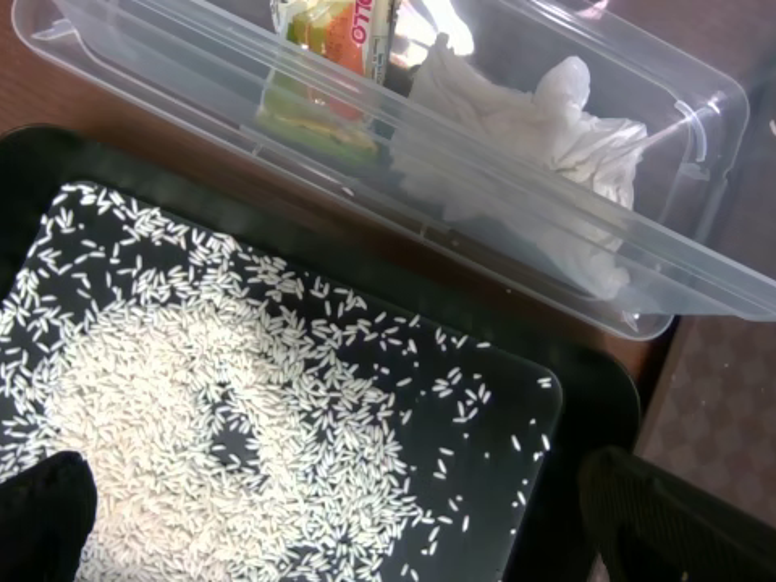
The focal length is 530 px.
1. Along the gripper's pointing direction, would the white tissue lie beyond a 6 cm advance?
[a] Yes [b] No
[a]
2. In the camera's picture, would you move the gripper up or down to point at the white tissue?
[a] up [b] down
[a]
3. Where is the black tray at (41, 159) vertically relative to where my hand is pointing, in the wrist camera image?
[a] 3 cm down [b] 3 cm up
[b]
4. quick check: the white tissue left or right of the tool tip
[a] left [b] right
[b]
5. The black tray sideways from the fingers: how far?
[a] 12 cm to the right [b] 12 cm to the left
[b]
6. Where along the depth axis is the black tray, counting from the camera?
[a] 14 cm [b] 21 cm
[b]
